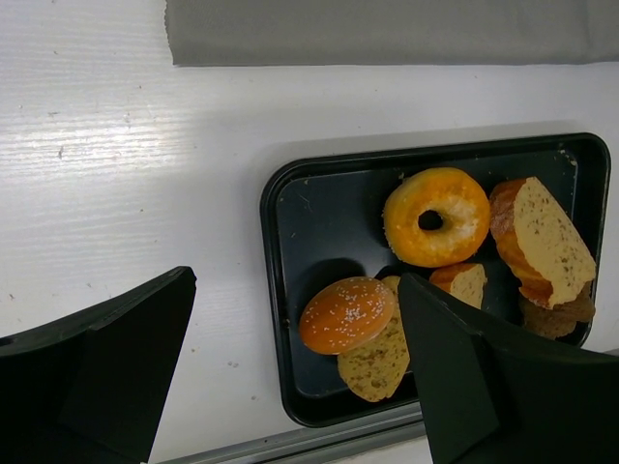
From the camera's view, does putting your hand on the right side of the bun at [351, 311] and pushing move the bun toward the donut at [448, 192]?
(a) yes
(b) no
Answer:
b
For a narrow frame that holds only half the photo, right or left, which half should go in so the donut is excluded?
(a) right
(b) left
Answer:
b
